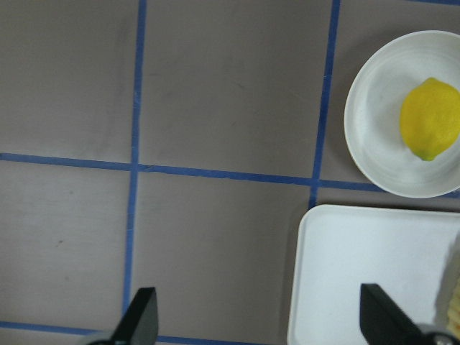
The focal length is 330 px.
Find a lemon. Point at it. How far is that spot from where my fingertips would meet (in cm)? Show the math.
Where the fingertips would meet: pixel (256, 292), depth ≈ 16.0 cm
Lemon: pixel (430, 109), depth ≈ 37.3 cm
Forward = object depth − fingertip depth = 37.3 − 16.0 = 21.3 cm
Right of the fingertips ≈ 21.0 cm
Down from the fingertips ≈ -12.8 cm
Straight-line distance = √(forward² + right² + down²) = √(21.3² + 21.0² + (-12.8)²) = 32.5 cm
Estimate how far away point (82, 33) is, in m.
0.417
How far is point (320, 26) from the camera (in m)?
0.415
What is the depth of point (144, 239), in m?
0.453
